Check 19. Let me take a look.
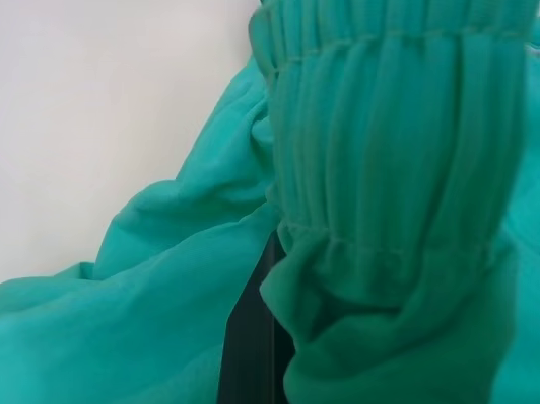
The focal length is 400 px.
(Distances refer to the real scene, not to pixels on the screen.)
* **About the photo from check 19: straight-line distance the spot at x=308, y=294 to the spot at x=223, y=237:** 3.9 cm.
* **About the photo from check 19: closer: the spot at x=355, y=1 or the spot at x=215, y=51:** The spot at x=355, y=1.
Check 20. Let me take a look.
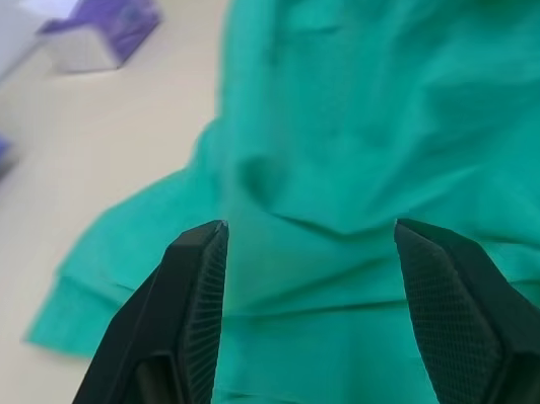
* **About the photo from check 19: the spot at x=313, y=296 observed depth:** 6.5 cm.
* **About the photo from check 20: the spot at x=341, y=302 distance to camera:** 15.8 cm.
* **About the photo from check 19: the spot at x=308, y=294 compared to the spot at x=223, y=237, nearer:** The spot at x=308, y=294.
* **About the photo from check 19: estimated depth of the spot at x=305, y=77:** 6.3 cm.
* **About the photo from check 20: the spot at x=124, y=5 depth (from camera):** 48.1 cm.
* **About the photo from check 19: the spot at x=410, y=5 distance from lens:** 5.5 cm.
